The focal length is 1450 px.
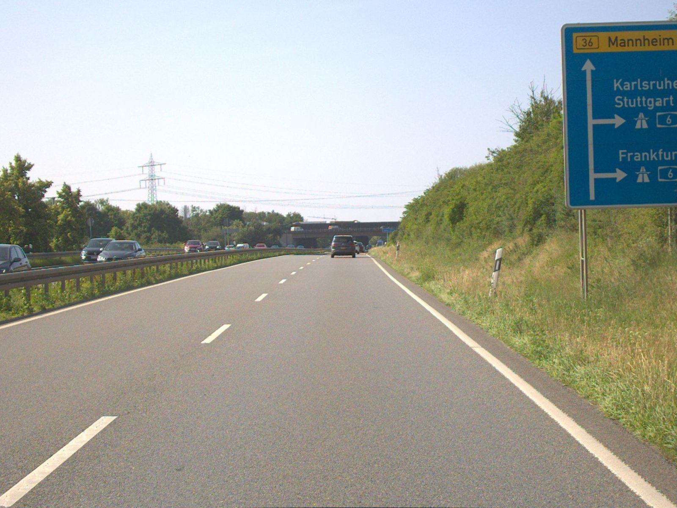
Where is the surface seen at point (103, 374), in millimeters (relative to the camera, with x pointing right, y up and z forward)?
(-2482, -1267, 15329)

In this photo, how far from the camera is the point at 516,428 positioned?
11.2 meters

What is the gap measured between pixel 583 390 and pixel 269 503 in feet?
20.1

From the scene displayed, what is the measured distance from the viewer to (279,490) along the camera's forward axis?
28.0ft

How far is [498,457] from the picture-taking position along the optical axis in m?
9.84

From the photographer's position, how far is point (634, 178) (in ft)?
92.9

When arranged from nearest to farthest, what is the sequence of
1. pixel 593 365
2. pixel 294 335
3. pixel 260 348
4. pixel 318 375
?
pixel 593 365, pixel 318 375, pixel 260 348, pixel 294 335

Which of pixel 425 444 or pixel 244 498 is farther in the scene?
pixel 425 444

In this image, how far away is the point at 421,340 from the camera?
794 inches

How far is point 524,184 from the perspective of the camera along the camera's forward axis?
5730 centimetres

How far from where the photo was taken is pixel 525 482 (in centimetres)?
886

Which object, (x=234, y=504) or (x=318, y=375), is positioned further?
(x=318, y=375)

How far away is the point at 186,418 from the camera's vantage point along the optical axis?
11.7m

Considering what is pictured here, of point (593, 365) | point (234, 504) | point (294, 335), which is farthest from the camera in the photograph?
point (294, 335)

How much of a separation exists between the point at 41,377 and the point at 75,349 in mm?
3770

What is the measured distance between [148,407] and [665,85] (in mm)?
18234

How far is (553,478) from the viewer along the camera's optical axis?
898 cm

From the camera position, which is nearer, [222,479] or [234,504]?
[234,504]

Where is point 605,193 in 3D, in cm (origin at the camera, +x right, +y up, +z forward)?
(522, 117, 2827)

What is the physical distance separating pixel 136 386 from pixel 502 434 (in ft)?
15.1

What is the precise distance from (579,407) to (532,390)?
1264 millimetres

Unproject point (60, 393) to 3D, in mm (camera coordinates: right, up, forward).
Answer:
(-2580, -1284, 13488)

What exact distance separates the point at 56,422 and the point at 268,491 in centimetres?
342
